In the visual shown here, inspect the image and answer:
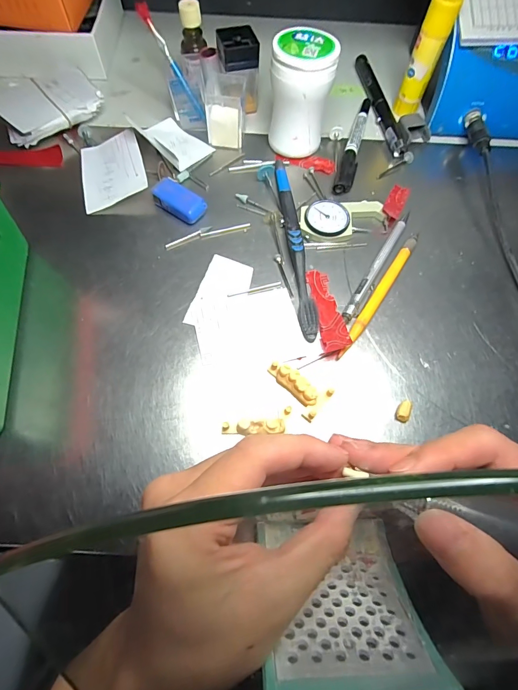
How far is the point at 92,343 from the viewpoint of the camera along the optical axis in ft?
0.854

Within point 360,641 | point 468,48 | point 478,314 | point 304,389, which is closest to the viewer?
point 360,641

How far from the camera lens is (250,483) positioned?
14.2 centimetres

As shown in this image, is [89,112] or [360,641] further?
[89,112]

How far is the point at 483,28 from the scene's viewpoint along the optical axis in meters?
0.305

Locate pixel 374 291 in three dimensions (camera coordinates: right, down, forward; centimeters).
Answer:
(9.0, -4.2, 28.1)

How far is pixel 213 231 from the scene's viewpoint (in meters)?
0.306

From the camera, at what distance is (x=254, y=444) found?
5.81 inches

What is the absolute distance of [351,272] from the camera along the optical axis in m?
0.292

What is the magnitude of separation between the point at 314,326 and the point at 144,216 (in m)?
0.175

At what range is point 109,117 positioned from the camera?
360 mm

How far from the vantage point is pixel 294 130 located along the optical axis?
0.319 metres

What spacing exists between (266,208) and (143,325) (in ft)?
0.491

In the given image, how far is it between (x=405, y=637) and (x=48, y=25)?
53.1cm

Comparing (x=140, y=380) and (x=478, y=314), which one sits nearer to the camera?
(x=140, y=380)

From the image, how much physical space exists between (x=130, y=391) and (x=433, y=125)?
37.1 centimetres

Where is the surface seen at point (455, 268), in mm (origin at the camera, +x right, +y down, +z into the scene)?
(162, -63, 299)

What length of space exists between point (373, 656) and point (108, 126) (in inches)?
17.77

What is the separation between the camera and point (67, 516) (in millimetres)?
219

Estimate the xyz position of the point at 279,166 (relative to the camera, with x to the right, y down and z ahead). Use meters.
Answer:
(0.019, -0.163, 0.329)

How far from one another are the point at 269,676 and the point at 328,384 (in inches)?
6.31

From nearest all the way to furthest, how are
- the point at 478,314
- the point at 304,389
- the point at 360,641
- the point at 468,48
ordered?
1. the point at 360,641
2. the point at 304,389
3. the point at 478,314
4. the point at 468,48

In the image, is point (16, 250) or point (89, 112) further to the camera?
point (89, 112)
